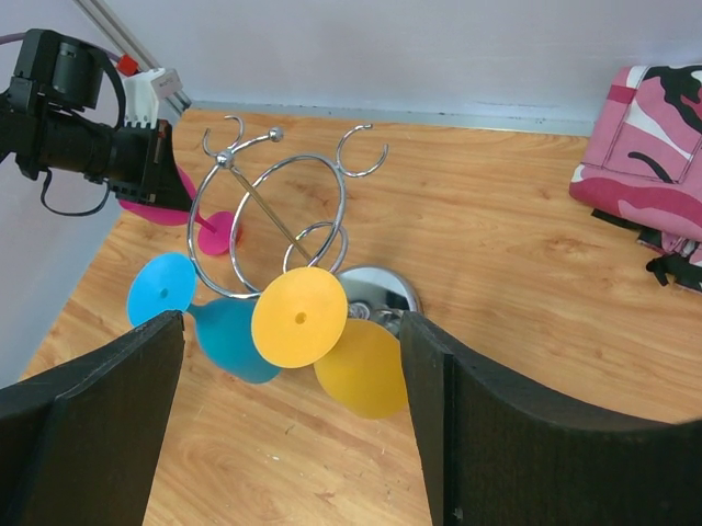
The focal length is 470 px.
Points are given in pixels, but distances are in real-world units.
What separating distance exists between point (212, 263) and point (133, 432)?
2.089ft

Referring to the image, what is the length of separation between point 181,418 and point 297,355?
37.7 centimetres

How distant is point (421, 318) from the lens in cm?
13.7

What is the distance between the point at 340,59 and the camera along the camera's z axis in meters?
0.686

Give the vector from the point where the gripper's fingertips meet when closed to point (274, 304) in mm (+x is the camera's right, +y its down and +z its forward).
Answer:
(-37, 12, 196)

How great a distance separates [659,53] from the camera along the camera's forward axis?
0.503 meters

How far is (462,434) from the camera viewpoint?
92 mm

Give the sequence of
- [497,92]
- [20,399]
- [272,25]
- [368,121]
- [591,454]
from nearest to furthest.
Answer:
[591,454] → [20,399] → [497,92] → [272,25] → [368,121]

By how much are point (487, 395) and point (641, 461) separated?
0.036 m

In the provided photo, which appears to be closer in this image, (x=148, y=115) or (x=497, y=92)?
(x=148, y=115)

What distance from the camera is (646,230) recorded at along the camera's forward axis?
1.656ft

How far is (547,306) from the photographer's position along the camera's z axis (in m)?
0.516

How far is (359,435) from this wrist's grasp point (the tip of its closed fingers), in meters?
0.411

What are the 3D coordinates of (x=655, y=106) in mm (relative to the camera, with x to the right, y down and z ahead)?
(301, -156, 494)

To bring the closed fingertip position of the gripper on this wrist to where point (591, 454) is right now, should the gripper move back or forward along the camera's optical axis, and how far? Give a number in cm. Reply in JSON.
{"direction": "back", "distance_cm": 9.7}

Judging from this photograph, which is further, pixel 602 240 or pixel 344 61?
pixel 344 61

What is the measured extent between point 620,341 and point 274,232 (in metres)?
0.450

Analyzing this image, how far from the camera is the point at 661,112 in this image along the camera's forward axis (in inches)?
19.32

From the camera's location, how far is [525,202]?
0.579 m

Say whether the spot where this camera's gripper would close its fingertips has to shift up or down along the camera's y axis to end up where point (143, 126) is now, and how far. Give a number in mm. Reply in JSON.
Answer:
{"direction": "up", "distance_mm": 172}

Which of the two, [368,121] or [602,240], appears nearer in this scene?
[602,240]

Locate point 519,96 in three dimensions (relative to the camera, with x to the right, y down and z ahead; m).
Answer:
(0.215, -0.214, 0.625)

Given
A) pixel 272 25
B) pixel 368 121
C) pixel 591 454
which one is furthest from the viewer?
pixel 368 121

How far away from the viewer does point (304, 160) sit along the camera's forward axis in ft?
2.420

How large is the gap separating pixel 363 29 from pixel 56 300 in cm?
72.1

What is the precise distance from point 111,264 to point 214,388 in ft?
1.145

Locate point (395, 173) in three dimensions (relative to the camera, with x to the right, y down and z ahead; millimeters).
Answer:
(60, -125, 669)
